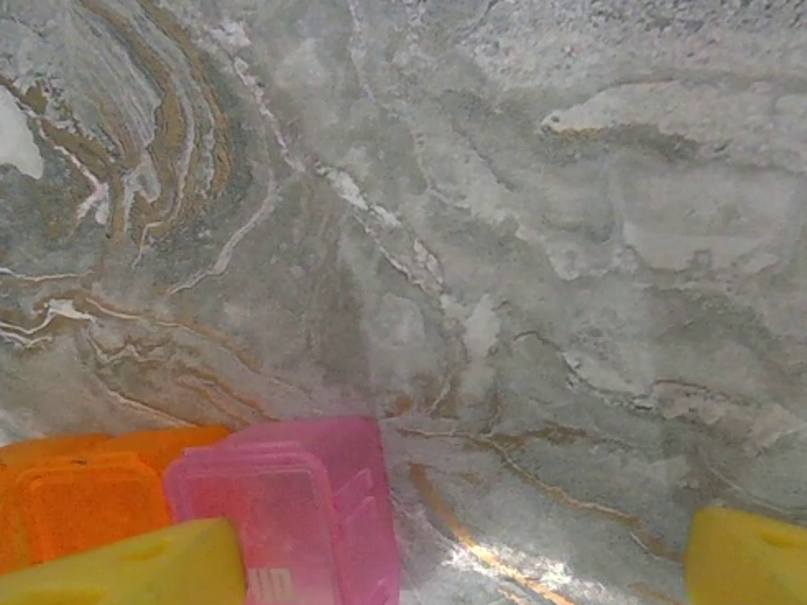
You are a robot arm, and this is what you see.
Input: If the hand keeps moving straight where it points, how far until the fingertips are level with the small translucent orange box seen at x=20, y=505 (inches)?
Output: 0.5 inches
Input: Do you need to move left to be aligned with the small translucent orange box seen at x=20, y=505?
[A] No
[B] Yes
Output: B
